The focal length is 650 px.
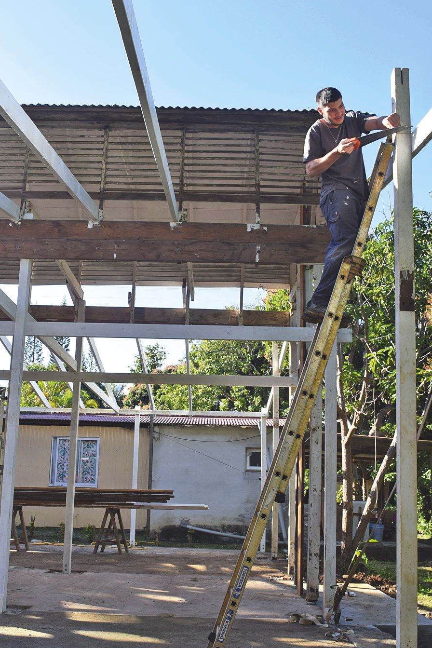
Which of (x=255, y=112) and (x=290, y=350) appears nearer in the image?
(x=255, y=112)

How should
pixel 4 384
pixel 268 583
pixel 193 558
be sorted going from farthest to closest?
pixel 4 384, pixel 193 558, pixel 268 583

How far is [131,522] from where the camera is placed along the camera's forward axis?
13917mm

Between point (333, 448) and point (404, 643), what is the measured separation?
289cm

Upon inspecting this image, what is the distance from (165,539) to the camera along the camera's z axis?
16.3 m

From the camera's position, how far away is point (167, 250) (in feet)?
23.4

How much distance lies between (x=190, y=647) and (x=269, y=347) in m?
15.4

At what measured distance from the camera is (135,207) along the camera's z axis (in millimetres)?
8873

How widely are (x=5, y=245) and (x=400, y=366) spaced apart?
4.64m

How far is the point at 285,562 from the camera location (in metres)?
11.2

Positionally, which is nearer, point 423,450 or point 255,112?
point 255,112

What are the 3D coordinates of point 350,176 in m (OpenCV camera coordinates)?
(0.87, -0.95, 4.26)

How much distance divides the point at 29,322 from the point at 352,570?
13.6 ft

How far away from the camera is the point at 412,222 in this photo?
155 inches

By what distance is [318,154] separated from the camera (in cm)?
421

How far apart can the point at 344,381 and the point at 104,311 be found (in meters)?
4.66

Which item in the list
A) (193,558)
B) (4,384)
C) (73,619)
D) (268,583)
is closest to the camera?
(73,619)

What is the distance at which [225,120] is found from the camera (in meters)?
7.85

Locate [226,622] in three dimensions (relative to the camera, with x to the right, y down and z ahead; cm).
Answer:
(6, 175, 370)

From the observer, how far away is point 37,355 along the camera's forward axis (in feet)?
163

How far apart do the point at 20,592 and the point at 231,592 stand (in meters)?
4.39

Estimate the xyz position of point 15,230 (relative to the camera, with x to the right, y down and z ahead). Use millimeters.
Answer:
(-2153, -1005, 6924)

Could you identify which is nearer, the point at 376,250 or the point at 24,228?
the point at 24,228
